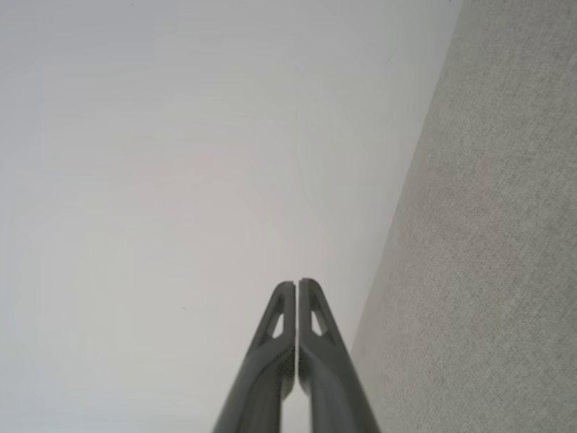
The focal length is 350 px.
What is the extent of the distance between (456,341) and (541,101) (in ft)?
0.52

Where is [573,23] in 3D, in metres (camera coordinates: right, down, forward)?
(0.140, -0.095, 0.168)

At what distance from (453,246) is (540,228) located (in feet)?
0.27

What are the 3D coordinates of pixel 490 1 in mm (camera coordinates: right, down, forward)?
(149, -159, 257)

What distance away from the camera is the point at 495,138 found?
0.22 meters

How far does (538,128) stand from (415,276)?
0.17 m

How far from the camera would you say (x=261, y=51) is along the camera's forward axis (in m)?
0.50

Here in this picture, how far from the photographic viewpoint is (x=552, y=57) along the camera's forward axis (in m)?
0.18

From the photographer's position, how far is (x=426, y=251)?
30.1cm

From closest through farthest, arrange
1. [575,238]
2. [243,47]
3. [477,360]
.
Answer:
[575,238]
[477,360]
[243,47]

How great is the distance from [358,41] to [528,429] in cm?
48.8

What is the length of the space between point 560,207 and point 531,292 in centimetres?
4.6

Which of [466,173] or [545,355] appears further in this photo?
[466,173]

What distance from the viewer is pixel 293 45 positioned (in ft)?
1.64

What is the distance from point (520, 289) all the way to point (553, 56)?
12.3cm

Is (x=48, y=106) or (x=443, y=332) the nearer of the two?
(x=443, y=332)

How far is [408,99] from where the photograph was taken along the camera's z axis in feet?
1.77

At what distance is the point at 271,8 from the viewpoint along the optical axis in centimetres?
48.3

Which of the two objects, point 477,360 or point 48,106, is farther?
point 48,106

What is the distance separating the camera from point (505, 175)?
0.21 m

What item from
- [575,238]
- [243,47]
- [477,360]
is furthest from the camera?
[243,47]

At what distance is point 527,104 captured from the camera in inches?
7.72

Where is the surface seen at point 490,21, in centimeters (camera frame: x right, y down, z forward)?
(14.5, -14.0, 25.0)
